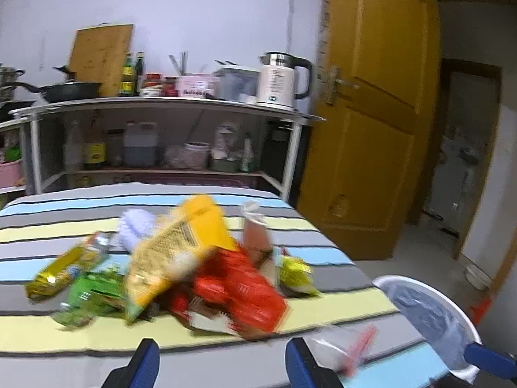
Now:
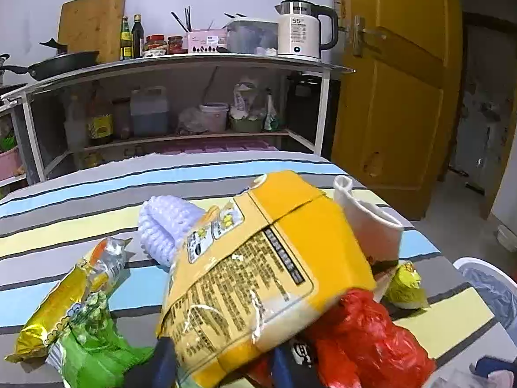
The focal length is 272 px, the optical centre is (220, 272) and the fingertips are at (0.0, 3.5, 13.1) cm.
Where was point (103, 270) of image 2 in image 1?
[94, 250]
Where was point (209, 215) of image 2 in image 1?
[161, 220]
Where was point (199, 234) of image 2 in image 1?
[152, 229]
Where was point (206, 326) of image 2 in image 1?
[145, 272]
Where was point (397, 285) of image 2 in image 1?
[287, 271]
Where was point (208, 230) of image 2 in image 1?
[158, 226]
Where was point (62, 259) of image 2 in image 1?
[63, 246]
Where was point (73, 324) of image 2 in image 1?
[72, 273]
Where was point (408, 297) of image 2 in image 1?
[297, 281]
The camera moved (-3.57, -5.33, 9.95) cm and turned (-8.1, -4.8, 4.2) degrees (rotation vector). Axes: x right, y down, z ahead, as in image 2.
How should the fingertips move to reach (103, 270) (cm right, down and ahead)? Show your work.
Match in image 1: (94, 250)
Lens distortion: large, but it has little effect on this depth
With the camera's turn undone = (94, 250) rotated by (8.1, 4.8, -4.2) degrees = (116, 220)
Parallax in y = 220 − 270 = -50 px
Pixels from centre = 220 − 272 = -52 px
Depth = (focal length × move down − pixels from centre × move ahead) / parallax = (272 × (-5.33) − (-52) × 9.95) / (-50) = (-1449.76 − (-517.4)) / (-50) = -932.36 / (-50) = 18.6 cm
Right of the camera ≈ -8.6 cm
Down from the camera ≈ -0.2 cm
From the fingertips = (right, down, depth) − fingertips = (-8.6, -0.2, 18.6) − (0.0, 3.5, 13.1) = (-8.6, -3.7, 5.5) cm
Between the fingers? no
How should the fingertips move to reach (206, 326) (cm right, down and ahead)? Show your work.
Match in image 1: (145, 272)
Lens distortion: small
With the camera's turn undone = (145, 272) rotated by (8.1, 4.8, -4.2) degrees = (167, 238)
Parallax in y = 238 − 326 = -88 px
Pixels from centre = 238 − 272 = -34 px
Depth = (focal length × move down − pixels from centre × move ahead) / parallax = (272 × (-5.33) − (-34) × 9.95) / (-88) = (-1449.76 − (-338.3)) / (-88) = -1111.46 / (-88) = 12.6 cm
Right of the camera = (x − centre x) × depth / focal length = (206 − 220) × 12.6 / 272 = -0.6 cm
Down from the camera = (y − centre y) × depth / focal length = (326 − 272) × 12.6 / 272 = 2.5 cm
From the fingertips = (right, down, depth) − fingertips = (-0.6, 2.5, 12.6) − (0.0, 3.5, 13.1) = (-0.6, -1.0, -0.5) cm
Between the fingers? maybe
